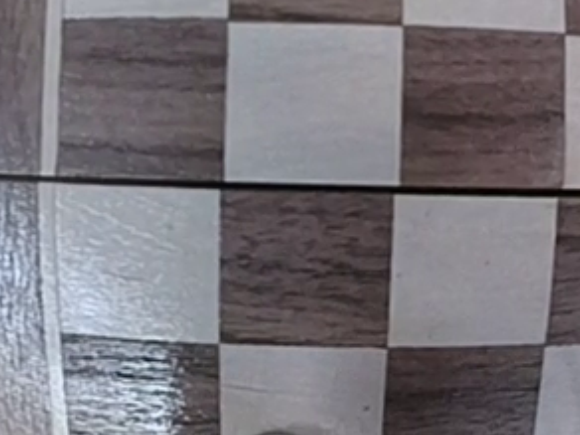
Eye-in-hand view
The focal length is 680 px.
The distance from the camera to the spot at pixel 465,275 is 11.9 cm.
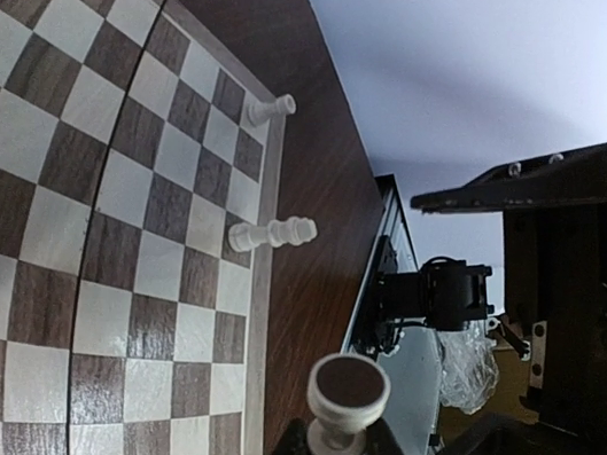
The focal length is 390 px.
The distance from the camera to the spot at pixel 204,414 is 19.4 cm.
